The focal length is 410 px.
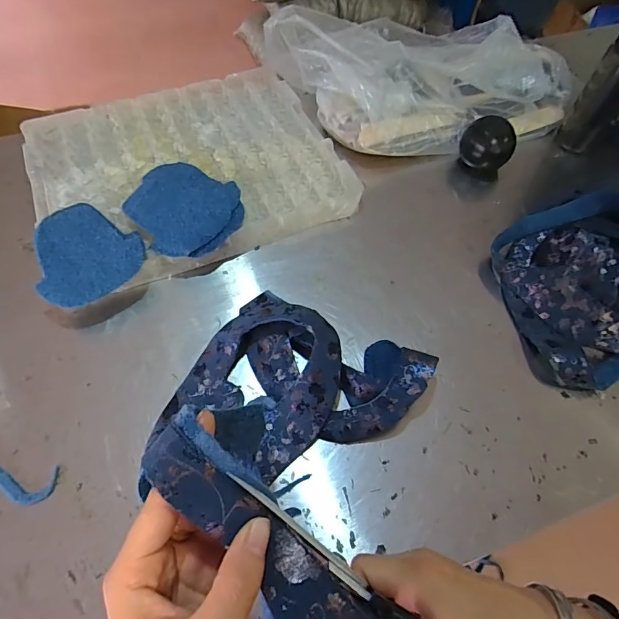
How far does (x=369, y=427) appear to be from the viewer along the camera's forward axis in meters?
0.441

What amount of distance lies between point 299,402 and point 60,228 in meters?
0.399

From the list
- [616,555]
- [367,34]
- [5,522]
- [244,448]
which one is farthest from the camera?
[616,555]

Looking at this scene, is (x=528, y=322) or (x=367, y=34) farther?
(x=367, y=34)

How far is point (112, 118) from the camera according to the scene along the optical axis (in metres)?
0.707

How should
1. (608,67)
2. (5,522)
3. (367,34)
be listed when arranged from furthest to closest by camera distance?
(367,34) → (608,67) → (5,522)

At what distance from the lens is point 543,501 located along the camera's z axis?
422mm

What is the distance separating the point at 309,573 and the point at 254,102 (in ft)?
2.501

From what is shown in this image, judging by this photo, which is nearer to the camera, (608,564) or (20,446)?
(20,446)

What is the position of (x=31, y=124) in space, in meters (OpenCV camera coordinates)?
(-0.465, -0.309, 0.687)

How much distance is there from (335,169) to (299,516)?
485 mm

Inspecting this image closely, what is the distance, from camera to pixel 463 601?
0.221 metres

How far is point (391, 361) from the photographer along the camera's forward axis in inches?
19.29

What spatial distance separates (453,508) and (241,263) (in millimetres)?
390

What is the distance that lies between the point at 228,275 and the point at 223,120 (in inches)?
13.18

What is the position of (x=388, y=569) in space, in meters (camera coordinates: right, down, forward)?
(0.045, 0.148, 0.233)

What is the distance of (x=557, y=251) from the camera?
0.559 meters

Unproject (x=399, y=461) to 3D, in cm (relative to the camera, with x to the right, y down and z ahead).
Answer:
(9.6, 16.2, 43.9)

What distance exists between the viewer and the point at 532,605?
23.3 cm

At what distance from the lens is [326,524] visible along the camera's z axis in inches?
16.02

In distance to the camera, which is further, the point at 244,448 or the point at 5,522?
the point at 5,522

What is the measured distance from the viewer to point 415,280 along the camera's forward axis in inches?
22.09

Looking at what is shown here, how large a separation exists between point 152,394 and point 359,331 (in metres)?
0.258
